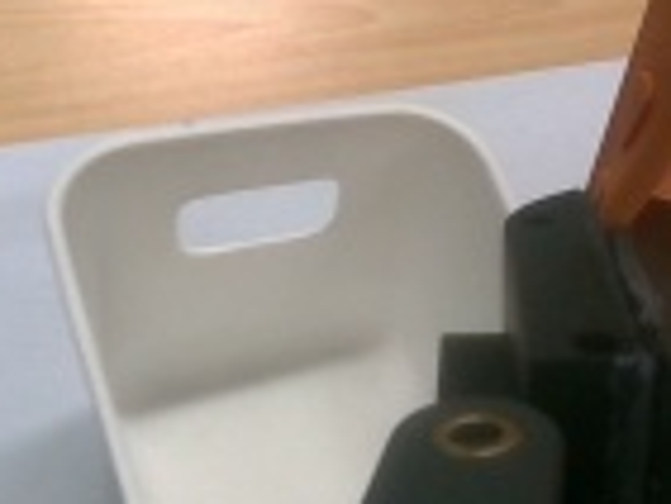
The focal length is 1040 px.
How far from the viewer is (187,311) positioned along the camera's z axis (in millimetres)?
277

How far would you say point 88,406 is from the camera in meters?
0.297

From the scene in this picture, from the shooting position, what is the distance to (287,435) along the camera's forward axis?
11.55 inches

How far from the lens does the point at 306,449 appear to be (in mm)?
291

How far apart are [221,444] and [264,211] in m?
0.082

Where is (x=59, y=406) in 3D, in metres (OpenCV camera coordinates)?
(-0.074, 0.043, 0.296)

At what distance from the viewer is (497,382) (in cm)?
9.5

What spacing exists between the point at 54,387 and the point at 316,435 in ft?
0.236

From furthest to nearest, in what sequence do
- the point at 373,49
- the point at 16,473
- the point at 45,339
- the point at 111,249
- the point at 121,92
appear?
1. the point at 373,49
2. the point at 121,92
3. the point at 45,339
4. the point at 16,473
5. the point at 111,249

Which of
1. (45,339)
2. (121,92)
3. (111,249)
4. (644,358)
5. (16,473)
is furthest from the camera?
(121,92)

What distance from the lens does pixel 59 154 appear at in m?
0.349

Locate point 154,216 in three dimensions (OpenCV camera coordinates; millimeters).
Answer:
(-40, -7, 247)

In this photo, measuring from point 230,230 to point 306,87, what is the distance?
95 mm

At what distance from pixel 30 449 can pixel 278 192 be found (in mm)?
110

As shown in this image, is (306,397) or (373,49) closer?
(306,397)

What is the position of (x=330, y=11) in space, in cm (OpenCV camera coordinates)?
(0.0, -9.5, 43.2)

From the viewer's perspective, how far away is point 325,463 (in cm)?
28.9

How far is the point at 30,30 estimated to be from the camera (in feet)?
1.333

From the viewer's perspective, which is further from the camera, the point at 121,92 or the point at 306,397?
the point at 121,92

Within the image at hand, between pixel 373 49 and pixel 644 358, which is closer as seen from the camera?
pixel 644 358

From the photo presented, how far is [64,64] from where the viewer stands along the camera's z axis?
39.9 cm

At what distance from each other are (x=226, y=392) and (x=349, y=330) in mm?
39

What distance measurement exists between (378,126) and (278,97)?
0.156 m
